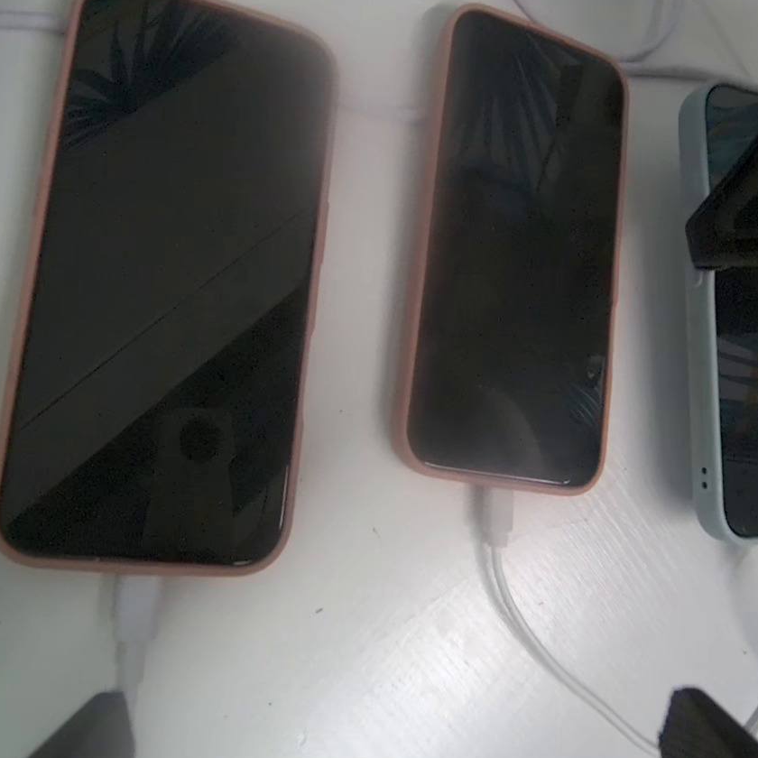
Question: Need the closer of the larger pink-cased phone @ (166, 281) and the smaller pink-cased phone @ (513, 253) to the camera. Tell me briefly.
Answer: The larger pink-cased phone, by the look of it.

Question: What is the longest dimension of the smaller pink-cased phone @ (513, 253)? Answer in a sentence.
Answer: I make the smaller pink-cased phone @ (513, 253) about 150 mm.

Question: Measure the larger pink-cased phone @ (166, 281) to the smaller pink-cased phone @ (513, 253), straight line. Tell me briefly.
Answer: Straight line: 108 mm.

